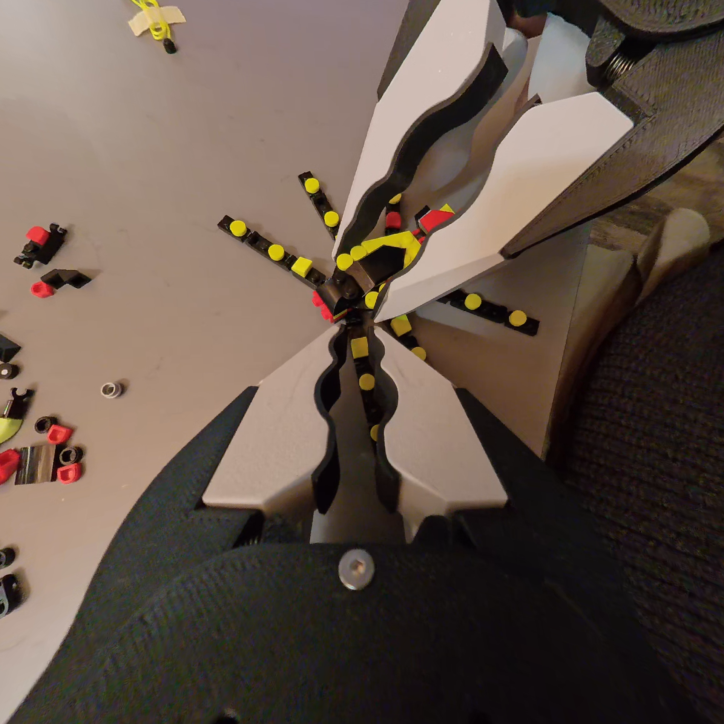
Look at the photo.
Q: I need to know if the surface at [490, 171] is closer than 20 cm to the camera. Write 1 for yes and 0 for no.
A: 1
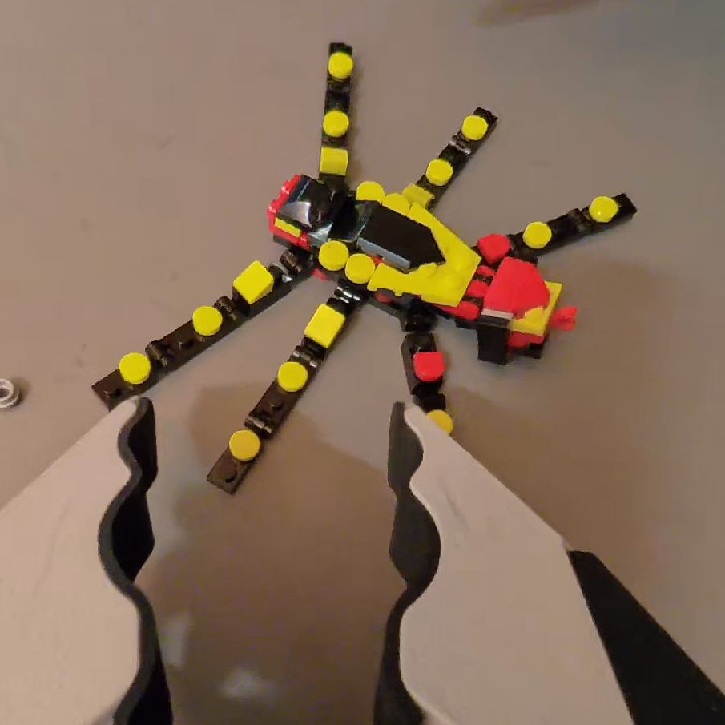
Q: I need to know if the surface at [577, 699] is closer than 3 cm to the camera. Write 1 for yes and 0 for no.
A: 0
